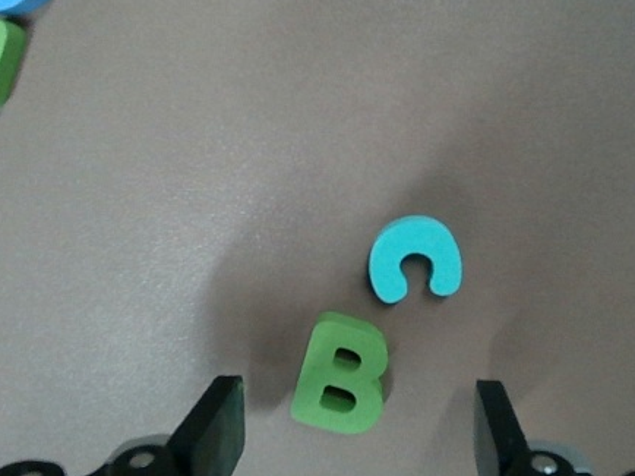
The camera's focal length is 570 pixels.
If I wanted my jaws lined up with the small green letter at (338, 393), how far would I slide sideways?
Should be 5mm to the left.
